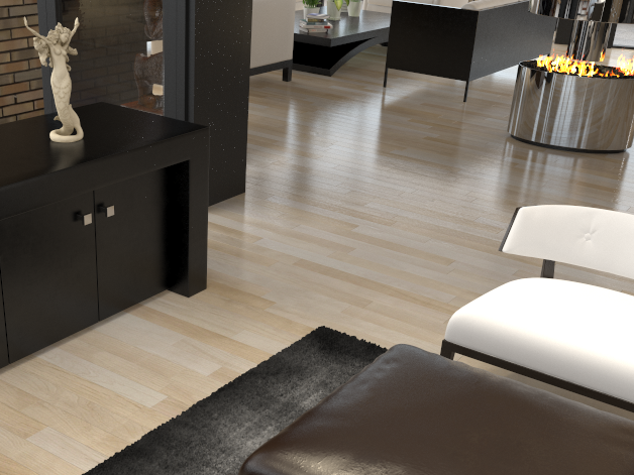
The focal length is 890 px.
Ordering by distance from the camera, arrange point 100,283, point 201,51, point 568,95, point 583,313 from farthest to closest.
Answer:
point 568,95
point 201,51
point 100,283
point 583,313

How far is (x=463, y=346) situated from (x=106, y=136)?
1.60m

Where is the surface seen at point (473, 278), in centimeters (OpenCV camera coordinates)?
(75, 20, 433)

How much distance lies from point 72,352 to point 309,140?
343 centimetres

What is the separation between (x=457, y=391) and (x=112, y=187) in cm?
170

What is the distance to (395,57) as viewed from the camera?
323 inches

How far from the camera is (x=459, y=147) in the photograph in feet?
21.5

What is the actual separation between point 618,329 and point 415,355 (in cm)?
73

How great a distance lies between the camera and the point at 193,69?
183 inches

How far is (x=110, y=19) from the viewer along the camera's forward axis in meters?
4.20

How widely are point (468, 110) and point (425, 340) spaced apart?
14.2 feet

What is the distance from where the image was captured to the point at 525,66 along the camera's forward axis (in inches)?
266

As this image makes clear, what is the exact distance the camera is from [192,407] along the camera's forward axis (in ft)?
9.97

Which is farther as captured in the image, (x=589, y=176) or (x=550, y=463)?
(x=589, y=176)

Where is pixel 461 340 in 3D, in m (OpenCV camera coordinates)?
(0.48, 0.34, 2.98)

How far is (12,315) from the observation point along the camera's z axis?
315 centimetres

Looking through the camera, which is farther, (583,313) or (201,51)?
(201,51)

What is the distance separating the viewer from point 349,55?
8.87 m

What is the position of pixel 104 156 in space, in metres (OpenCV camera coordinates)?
(-0.77, -0.29, 3.25)

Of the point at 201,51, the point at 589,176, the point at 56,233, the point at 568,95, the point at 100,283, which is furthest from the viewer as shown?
the point at 568,95

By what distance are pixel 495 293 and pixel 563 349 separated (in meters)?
0.37

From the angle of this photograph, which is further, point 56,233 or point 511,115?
point 511,115

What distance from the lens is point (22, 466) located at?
2675 millimetres
